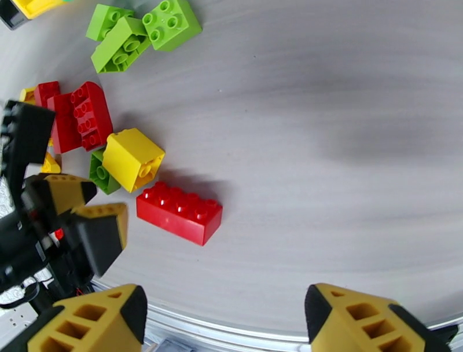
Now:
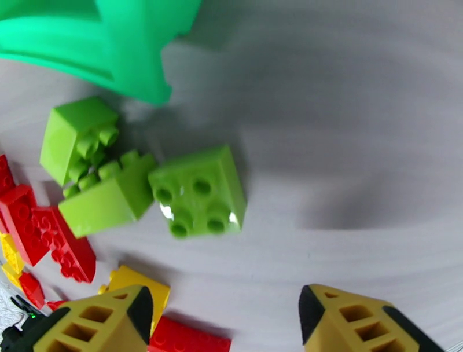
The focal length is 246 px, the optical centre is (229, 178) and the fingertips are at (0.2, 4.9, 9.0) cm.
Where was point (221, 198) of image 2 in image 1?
[175, 8]
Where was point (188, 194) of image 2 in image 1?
[159, 12]
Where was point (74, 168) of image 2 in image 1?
[105, 29]
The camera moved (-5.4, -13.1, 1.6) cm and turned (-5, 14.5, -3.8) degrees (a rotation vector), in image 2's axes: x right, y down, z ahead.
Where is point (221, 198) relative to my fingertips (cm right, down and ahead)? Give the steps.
Match in image 1: (175, 8)
Lens distortion: too large to triangulate
Depth ~ 9.0 cm
Right of the camera = (x - centre x) * depth / focal length = (221 - 229) * 9.0 / 246 = -0.3 cm
Down from the camera = (y - centre y) * depth / focal length = (198 - 178) * 9.0 / 246 = 0.7 cm
From the fingertips = (right, down, depth) - fingertips = (-0.3, 0.7, 9.0) - (0.2, 4.9, 9.0) = (-0.5, -4.2, 0.0) cm
Between the fingers? no
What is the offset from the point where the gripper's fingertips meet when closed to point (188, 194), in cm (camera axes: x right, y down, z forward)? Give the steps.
Match in image 1: (159, 12)
Lens distortion: too large to triangulate
Depth ~ 9.1 cm
Right of the camera = (x - centre x) * depth / focal length = (188 - 229) * 9.1 / 246 = -1.5 cm
Down from the camera = (y - centre y) * depth / focal length = (194 - 178) * 9.1 / 246 = 0.6 cm
From the fingertips = (right, down, depth) - fingertips = (-1.5, 0.6, 9.1) - (0.2, 4.9, 9.0) = (-1.7, -4.3, 0.1) cm
Between the fingers? no
